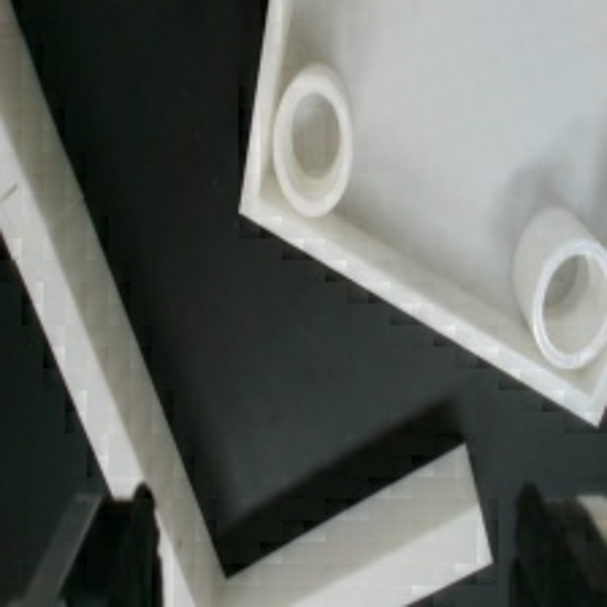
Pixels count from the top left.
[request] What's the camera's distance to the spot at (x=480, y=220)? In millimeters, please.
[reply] 201
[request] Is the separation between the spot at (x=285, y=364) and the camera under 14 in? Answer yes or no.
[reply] Yes
